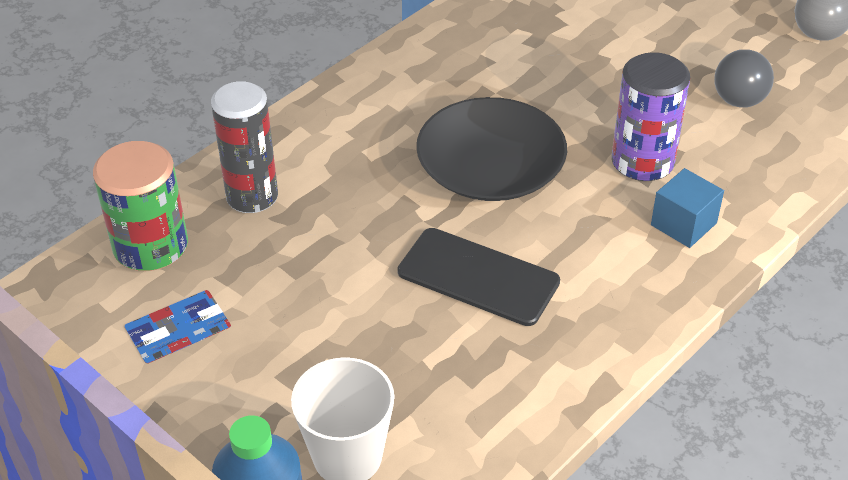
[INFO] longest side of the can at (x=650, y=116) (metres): 0.13
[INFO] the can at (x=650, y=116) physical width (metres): 0.06
